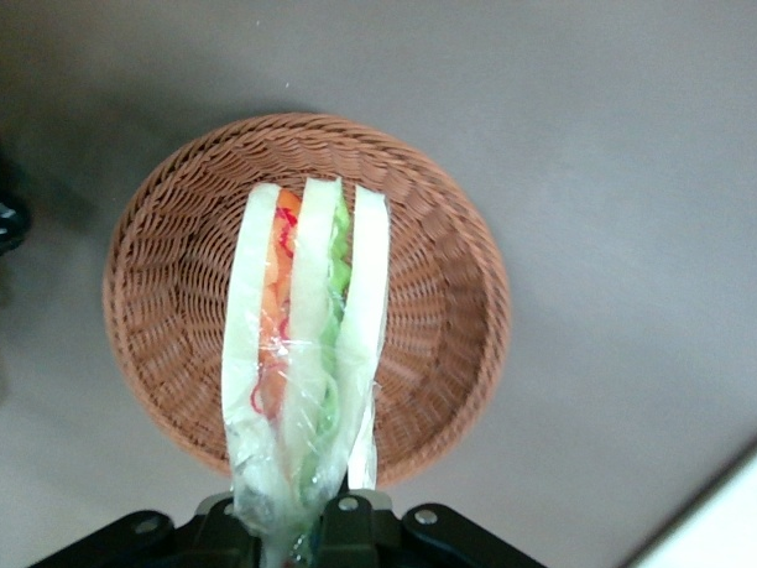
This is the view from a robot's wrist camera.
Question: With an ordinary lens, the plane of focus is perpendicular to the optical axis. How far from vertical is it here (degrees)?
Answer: About 73°.

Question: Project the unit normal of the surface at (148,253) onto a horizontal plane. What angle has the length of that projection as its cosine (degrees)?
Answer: About 29°.

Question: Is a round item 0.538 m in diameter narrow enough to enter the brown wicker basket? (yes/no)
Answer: No.

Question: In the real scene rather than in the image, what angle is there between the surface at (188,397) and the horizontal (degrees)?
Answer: About 55°.

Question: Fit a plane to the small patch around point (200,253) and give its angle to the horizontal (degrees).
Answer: About 8°.

